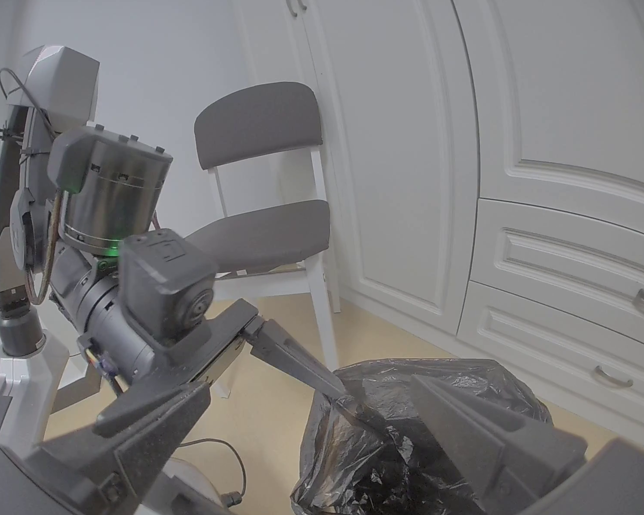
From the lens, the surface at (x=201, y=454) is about 41.0 centimeters away.
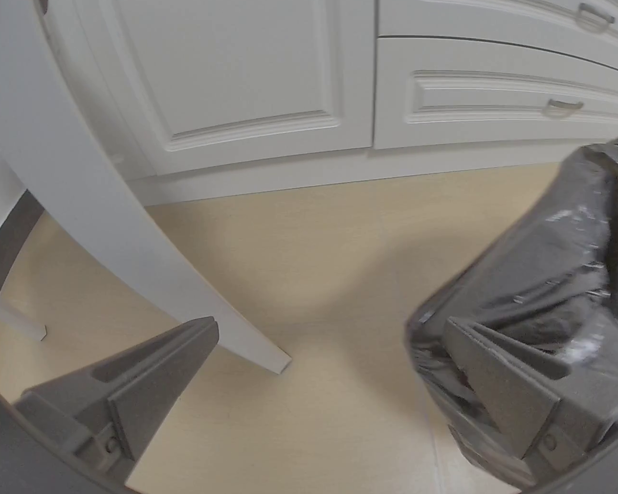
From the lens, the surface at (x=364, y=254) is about 37.1 centimeters away.
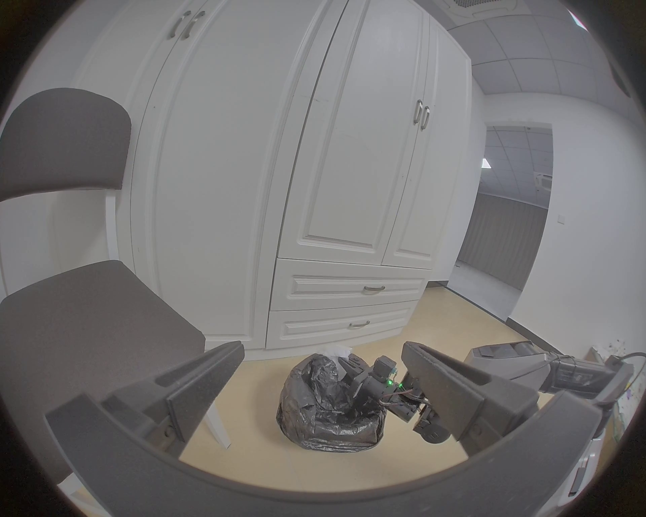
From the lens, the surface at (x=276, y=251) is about 47.1 centimeters away.
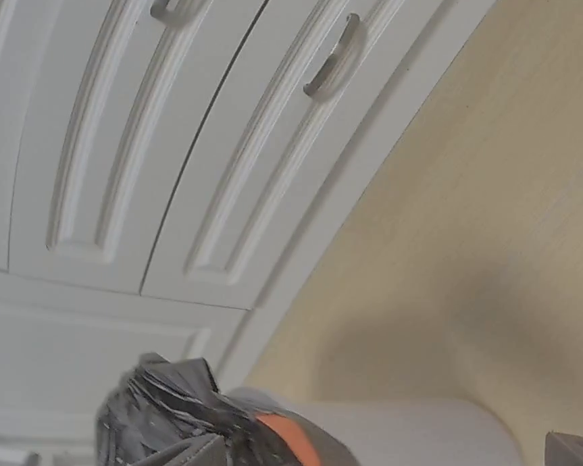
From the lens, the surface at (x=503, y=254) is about 32.1 centimeters away.
